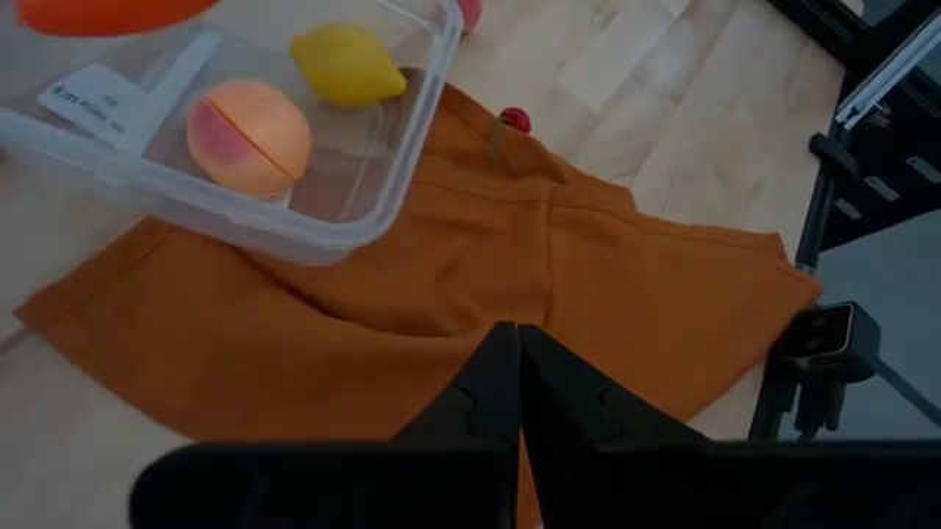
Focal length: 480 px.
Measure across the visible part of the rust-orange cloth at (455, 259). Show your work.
Actual span ~ 45.8 cm
Edge pixels: (51, 285), (778, 240)
Apparent span = sqrt((778 - 51)**2 + (285 - 240)**2) = 728 px
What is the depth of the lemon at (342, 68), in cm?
26.3
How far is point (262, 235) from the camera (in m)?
0.224
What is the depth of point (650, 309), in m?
0.303
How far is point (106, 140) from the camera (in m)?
0.229
